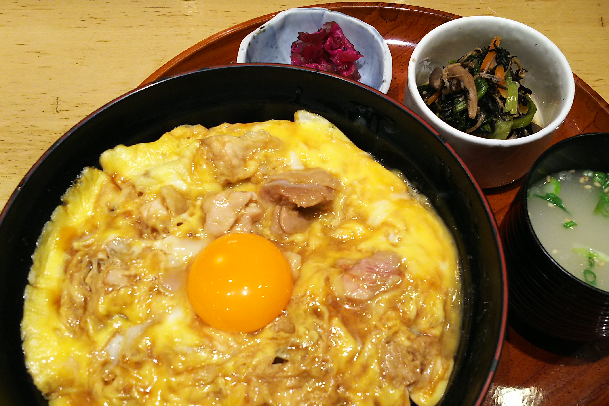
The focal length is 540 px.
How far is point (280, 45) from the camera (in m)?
0.294
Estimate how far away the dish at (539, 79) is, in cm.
29.7
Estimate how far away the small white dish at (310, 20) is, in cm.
30.9
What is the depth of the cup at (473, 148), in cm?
29.7
